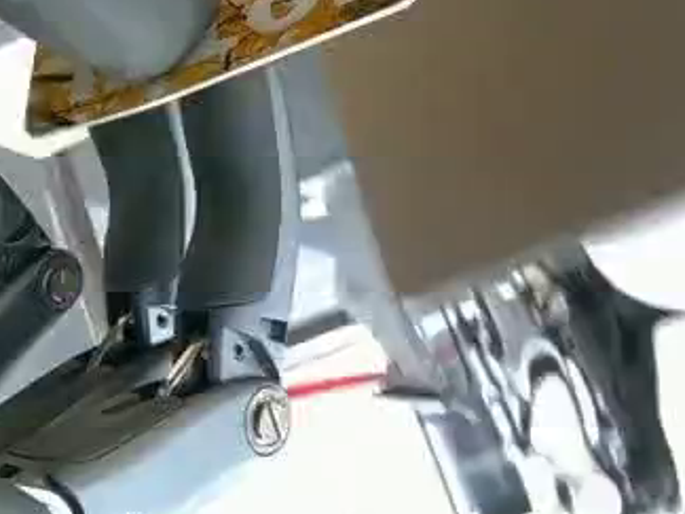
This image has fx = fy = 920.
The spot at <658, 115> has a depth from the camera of 279 mm.
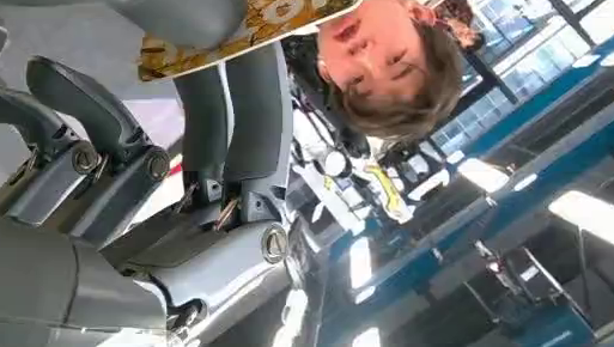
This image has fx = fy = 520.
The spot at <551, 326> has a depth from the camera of 2068 mm.
